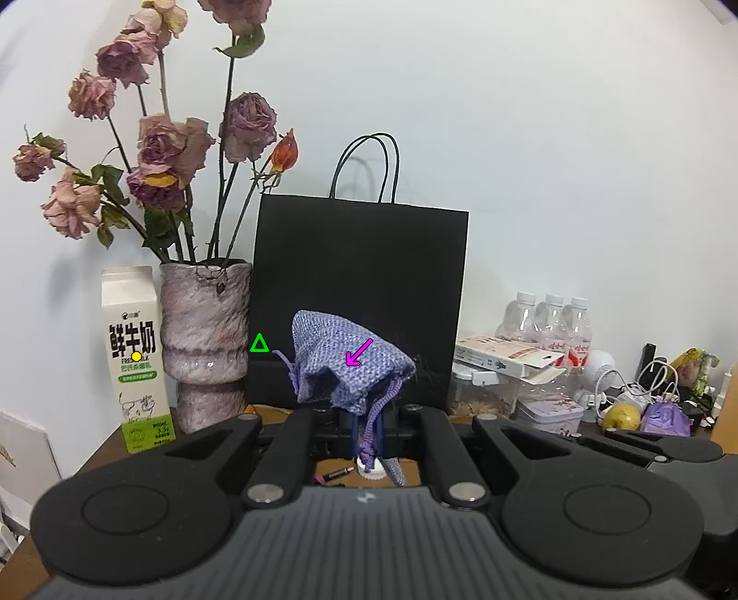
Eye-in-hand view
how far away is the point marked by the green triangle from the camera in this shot 39.7 centimetres.
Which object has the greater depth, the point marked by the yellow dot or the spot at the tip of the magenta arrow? The point marked by the yellow dot.
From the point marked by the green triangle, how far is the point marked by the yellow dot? 15.5 centimetres.
